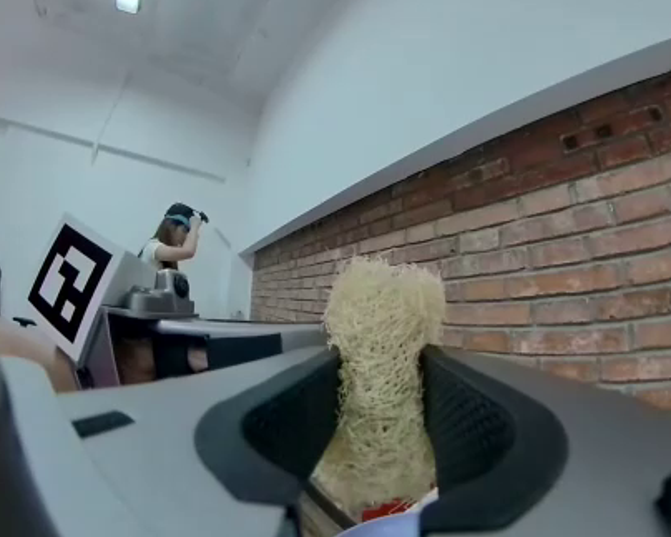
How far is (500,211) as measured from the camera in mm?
505

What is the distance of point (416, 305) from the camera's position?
10.2 centimetres

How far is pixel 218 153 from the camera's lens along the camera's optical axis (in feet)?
7.38

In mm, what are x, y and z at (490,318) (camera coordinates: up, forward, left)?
(-128, 516, -354)

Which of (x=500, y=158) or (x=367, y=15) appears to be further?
(x=367, y=15)

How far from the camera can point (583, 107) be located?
311mm

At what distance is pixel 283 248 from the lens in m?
1.69

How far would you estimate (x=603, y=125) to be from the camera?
28.3 cm

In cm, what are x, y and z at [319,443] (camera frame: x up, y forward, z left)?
(-7.4, 10.0, 0.9)

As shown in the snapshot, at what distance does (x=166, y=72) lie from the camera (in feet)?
6.38

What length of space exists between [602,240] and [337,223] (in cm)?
97.2

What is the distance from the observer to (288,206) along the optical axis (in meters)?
1.28

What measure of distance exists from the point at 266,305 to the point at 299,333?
1799mm

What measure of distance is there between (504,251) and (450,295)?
181 millimetres

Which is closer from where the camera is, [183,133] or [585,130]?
[585,130]

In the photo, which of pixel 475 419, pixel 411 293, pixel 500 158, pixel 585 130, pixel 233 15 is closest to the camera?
pixel 475 419

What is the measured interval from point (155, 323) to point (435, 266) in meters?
0.66

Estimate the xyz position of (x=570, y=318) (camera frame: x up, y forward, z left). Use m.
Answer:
(-0.119, 0.365, -0.449)

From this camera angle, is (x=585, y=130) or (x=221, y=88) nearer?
(x=585, y=130)

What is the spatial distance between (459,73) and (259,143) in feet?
7.03

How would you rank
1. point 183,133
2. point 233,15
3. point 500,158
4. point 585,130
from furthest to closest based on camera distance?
point 183,133 > point 233,15 > point 500,158 > point 585,130

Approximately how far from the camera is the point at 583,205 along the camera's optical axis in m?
0.34

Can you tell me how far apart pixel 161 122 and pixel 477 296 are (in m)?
2.85
